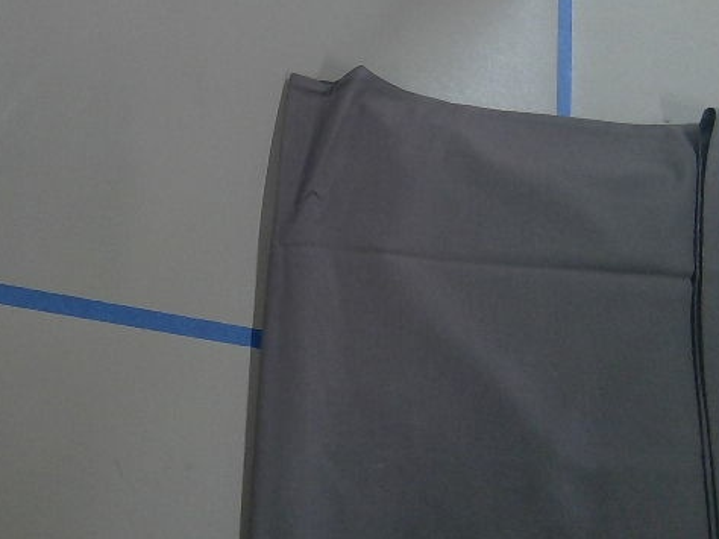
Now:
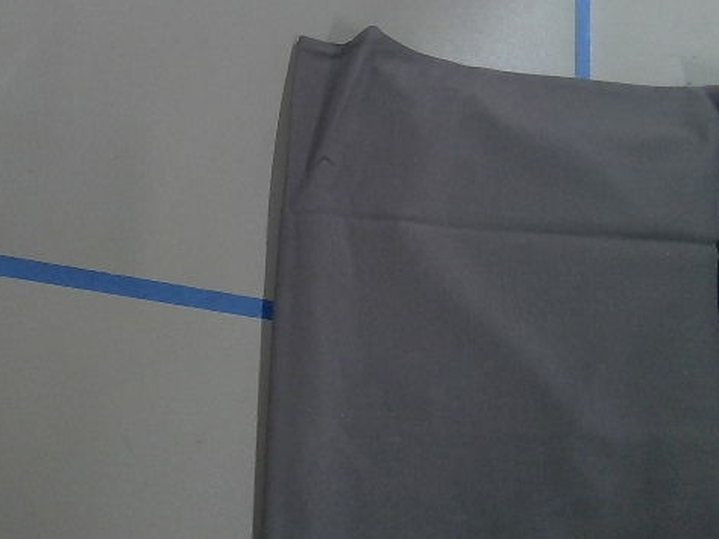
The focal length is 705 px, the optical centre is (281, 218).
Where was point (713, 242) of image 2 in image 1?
[687, 276]
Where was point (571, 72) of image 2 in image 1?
[552, 109]
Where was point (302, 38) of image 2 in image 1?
[293, 76]
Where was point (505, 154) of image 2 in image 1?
[488, 189]
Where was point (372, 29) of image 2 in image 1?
[360, 68]
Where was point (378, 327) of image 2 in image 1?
[363, 356]
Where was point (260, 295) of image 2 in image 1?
[249, 324]
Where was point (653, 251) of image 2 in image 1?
[629, 284]
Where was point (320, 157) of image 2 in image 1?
[309, 190]
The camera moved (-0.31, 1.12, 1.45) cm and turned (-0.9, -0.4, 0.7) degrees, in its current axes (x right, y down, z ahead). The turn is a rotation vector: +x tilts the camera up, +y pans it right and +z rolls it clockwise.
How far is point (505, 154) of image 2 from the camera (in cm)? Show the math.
Match in image 1: (488, 189)
Lens distortion: small
With the camera's turn undone = (488, 189) rotated by (0.9, 0.4, -0.7) degrees = (493, 175)
Parallax in y = 175 - 154 = 21 px
Pixels from centre = 175 - 218 = -43 px
Depth = (focal length · move down - pixels from centre · move ahead) / parallax = (705 · 1.12 - (-43) · 1.45) / 21 = (789.6 - (-62.35)) / 21 = 851.95 / 21 = 40.6 cm
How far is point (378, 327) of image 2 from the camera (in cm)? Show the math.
Match in image 1: (363, 356)
Lens distortion: small
With the camera's turn undone = (363, 356) rotated by (0.9, 0.4, -0.7) degrees = (369, 344)
Parallax in y = 344 - 327 = 17 px
Pixels from centre = 344 - 218 = 126 px
Depth = (focal length · move down - pixels from centre · move ahead) / parallax = (705 · 1.12 - 126 · 1.45) / 17 = (789.6 - 182.7) / 17 = 606.9 / 17 = 35.7 cm
